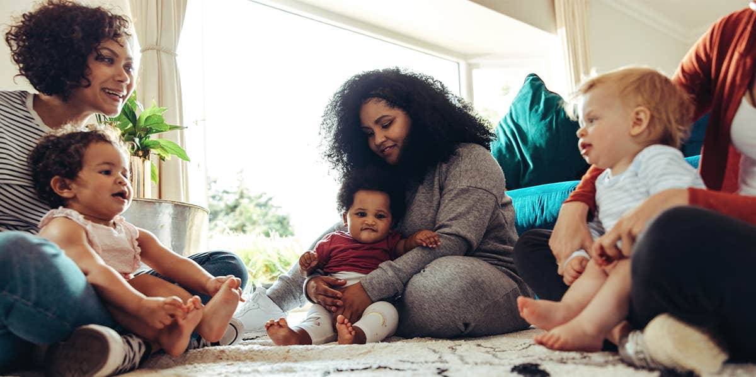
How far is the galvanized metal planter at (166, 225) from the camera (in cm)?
184.2
